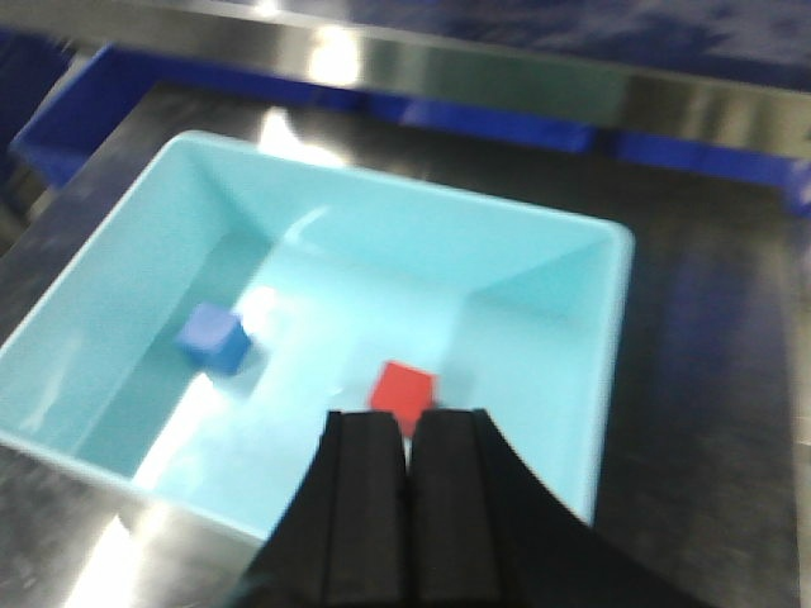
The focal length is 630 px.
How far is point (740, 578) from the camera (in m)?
0.37
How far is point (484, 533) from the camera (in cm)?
8.4
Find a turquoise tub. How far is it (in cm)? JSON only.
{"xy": [350, 271], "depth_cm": 50.8}
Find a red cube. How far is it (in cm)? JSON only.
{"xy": [403, 389], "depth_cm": 40.3}
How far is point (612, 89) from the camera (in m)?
0.51
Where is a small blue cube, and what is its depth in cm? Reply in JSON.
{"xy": [216, 341], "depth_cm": 42.9}
